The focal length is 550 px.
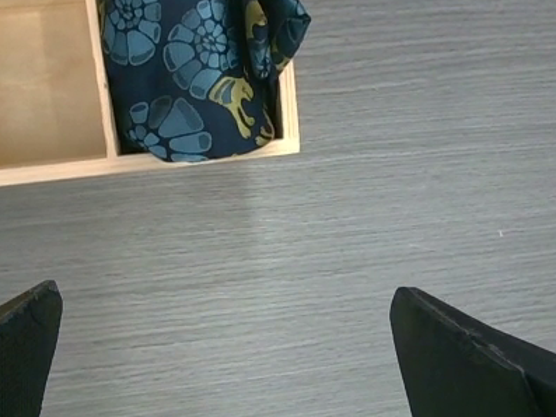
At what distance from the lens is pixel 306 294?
30.5 centimetres

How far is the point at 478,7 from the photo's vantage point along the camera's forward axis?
30.3 cm

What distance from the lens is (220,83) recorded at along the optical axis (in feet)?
0.67

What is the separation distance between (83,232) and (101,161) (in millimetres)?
68

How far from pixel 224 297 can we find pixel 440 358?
7.47 inches

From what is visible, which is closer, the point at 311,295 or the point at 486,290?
the point at 311,295

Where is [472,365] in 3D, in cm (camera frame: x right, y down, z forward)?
(3.6, 2.9, 10.3)

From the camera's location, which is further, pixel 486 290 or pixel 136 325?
pixel 486 290

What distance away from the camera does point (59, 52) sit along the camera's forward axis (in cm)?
26.0

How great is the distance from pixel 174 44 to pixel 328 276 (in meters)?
0.16

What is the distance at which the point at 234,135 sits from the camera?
0.21 m

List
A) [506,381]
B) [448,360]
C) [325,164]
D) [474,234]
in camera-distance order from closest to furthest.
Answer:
[506,381] < [448,360] < [325,164] < [474,234]

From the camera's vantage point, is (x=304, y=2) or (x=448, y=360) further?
(x=304, y=2)

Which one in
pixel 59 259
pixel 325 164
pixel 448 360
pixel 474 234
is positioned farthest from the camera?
pixel 474 234

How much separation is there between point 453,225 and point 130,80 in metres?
0.20

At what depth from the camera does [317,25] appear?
0.29 meters

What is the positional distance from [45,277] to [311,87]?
0.17 metres

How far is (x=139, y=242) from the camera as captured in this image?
282 mm

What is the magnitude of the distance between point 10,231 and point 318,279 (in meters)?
0.16

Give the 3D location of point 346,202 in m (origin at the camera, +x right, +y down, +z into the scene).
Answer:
(0.037, -0.003, 0.302)

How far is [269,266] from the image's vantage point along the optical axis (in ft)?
0.98

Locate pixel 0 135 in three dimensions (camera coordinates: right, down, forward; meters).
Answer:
(-0.135, -0.036, 0.259)

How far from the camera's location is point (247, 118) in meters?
0.21
